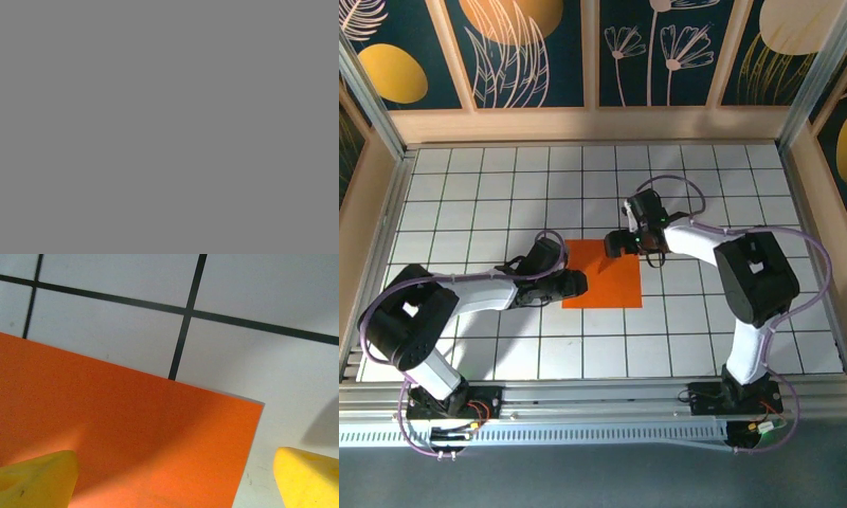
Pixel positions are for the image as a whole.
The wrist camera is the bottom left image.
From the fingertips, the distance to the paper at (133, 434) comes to 3.2 cm.
